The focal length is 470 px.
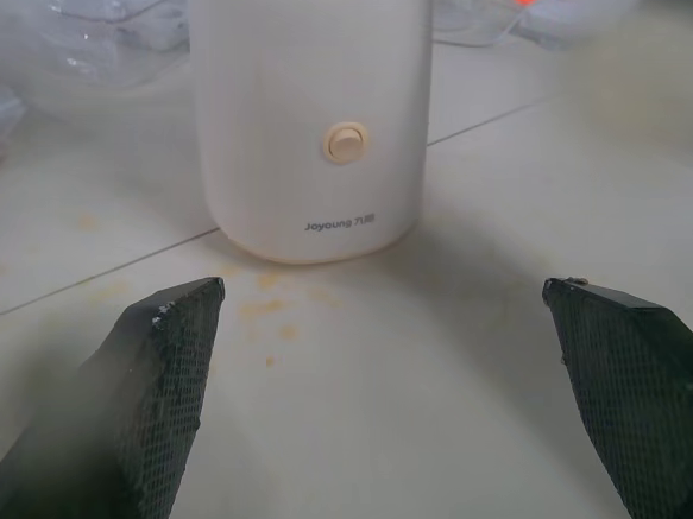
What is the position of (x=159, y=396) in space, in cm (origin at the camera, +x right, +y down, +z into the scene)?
(-2.7, 1.9, 6.6)

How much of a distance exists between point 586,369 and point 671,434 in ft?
0.072

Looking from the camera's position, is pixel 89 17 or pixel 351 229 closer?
pixel 351 229

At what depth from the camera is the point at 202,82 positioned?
0.216m

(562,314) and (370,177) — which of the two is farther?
(370,177)

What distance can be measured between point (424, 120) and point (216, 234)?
135 mm

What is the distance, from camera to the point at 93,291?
24.1 cm

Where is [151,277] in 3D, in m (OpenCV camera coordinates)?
(-0.105, 0.009, 0.250)

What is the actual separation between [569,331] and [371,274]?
0.168m

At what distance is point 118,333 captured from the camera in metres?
0.068

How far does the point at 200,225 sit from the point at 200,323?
207mm

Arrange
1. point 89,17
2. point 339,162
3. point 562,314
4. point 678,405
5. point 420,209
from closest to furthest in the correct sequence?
point 678,405 < point 562,314 < point 339,162 < point 420,209 < point 89,17

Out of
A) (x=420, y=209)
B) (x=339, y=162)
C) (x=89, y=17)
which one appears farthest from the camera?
(x=89, y=17)

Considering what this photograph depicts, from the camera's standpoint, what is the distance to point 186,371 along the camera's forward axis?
76 millimetres

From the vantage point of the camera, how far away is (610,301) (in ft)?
0.261

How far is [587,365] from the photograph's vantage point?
8.5 cm

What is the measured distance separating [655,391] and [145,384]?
0.234 feet

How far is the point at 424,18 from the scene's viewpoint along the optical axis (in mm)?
211

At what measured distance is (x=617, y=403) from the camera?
7.6cm

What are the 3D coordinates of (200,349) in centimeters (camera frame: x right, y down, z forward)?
(-2.7, 1.7, 8.5)

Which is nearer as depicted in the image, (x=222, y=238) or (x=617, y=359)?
(x=617, y=359)

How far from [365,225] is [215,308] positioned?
0.156 m

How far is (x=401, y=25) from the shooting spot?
0.650ft
